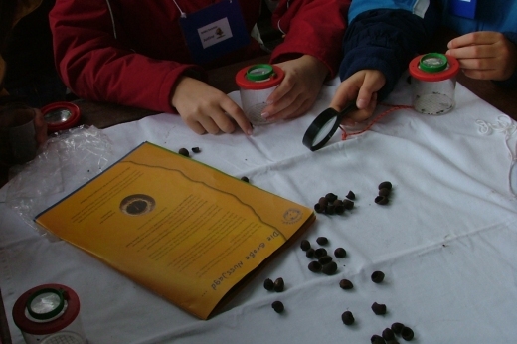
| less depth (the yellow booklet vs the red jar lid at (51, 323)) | the red jar lid |
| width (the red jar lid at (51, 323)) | 5.9 cm |
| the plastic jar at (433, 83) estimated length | 7.4 cm |
